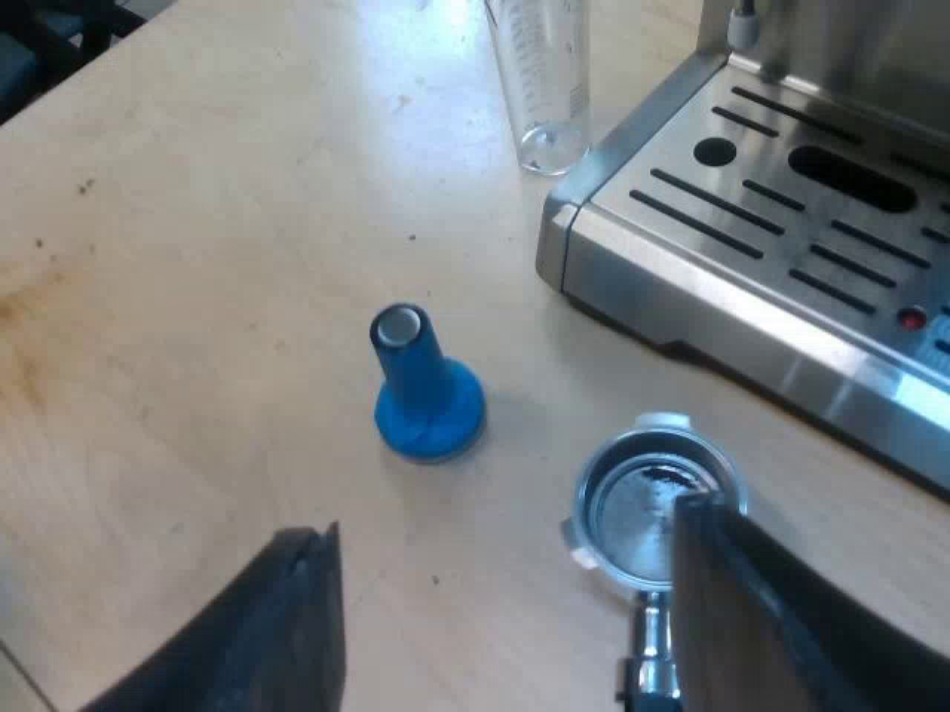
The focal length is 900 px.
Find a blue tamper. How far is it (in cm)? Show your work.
Pixel: (426, 390)
Opposite edges: (381, 383), (477, 378)
Span in pixels = sqrt((477 - 381)^2 + (383 - 378)^2) = 96 px
Physical span ≈ 4.4 cm
Depth = focal length * physical span / span in pixels = 900 * 4.4 / 96 = 41.3 cm
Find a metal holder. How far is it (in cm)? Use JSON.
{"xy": [653, 505], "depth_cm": 33.0}
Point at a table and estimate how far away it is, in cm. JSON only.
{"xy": [178, 298], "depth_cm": 48.4}
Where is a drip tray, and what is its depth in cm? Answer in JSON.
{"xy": [802, 223], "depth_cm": 37.8}
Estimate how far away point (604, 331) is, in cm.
43.2
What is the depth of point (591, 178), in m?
0.411
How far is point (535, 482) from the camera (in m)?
0.394
